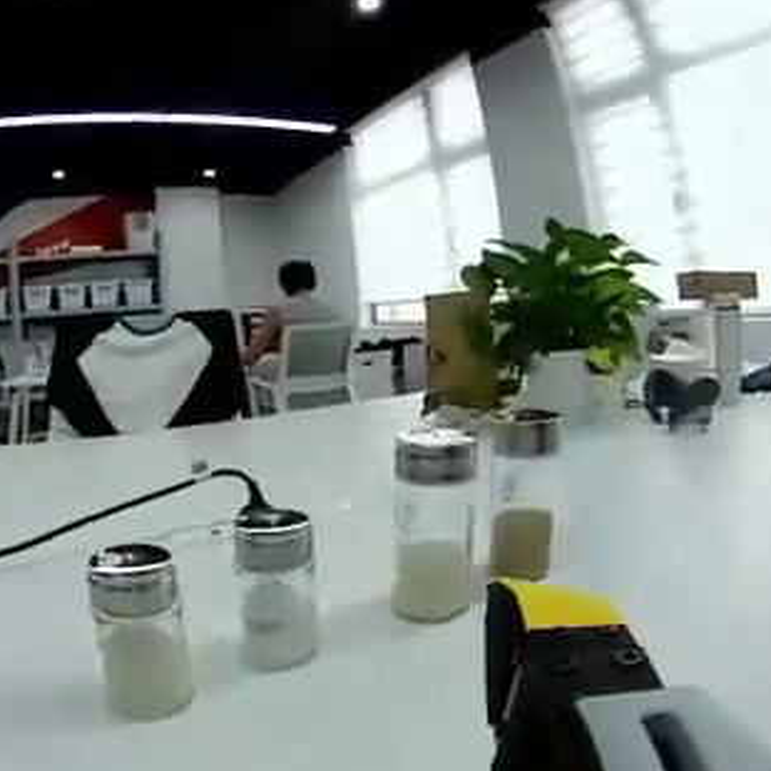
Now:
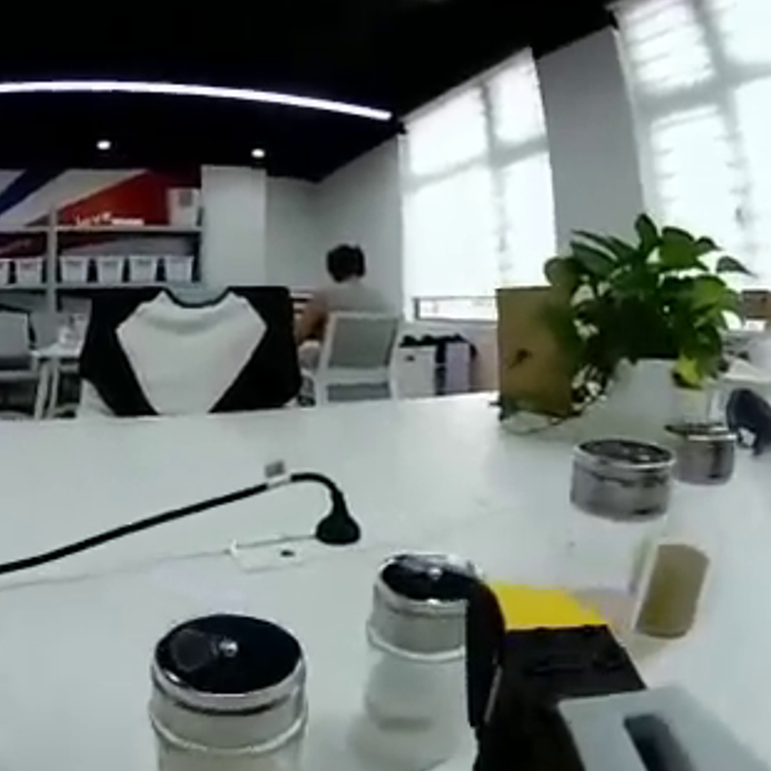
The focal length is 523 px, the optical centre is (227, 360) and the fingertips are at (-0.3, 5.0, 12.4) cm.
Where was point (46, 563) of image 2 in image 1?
[29, 550]
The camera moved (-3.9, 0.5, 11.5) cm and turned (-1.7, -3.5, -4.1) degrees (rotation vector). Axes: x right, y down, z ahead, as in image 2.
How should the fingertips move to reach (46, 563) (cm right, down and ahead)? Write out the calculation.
In image 1: (29, 550)
Lens distortion: large, but it has little effect on this depth
With the camera's turn undone = (29, 550) rotated by (1.7, 3.5, 4.1) degrees = (54, 516)
Shift in y = 516 - 563 = -47 px
Pixels from centre = 516 - 360 = 156 px
Depth = (focal length · move down - pixels from centre · move ahead) / shift = (523 · 0.5 - 156 · 11.5) / (-47) = (261.5 - 1794) / (-47) = -1532.5 / (-47) = 32.6 cm
Right of the camera ≈ -12.5 cm
Down from the camera ≈ 14.0 cm
From the fingertips = (right, down, depth) - fingertips = (-12.5, 14.0, 32.6) - (-0.3, 5.0, 12.4) = (-12.2, 9.0, 20.2) cm
Between the fingers? no
